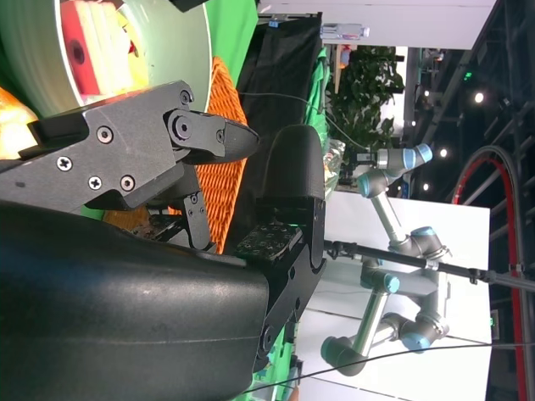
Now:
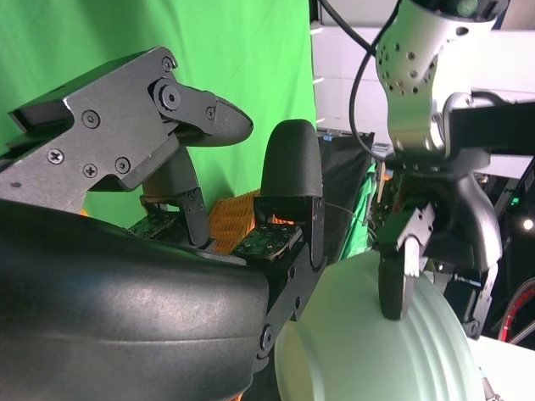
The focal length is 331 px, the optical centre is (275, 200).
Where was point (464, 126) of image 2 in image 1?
out of view
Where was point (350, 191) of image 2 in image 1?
[302, 80]
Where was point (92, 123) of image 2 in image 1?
moved
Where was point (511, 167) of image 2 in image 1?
[463, 38]
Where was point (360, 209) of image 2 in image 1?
[314, 97]
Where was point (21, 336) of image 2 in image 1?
on the gripper
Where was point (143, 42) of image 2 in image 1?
out of view
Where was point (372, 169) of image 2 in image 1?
[323, 54]
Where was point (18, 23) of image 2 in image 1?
out of view
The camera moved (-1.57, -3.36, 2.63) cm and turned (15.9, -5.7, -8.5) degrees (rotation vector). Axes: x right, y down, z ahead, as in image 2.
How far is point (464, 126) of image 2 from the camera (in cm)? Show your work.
Match in image 1: out of view, so can't triangulate
Estimated depth ≈ 22.9 cm
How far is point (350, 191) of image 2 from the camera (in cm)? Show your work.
Match in image 1: (302, 80)
Lens distortion: small
With the camera's turn undone = (302, 80) rotated by (-15.9, 5.7, 8.5) degrees = (343, 183)
Parallax in y = 183 − 191 = -8 px, too small to triangulate
Estimated depth ≈ 109.2 cm
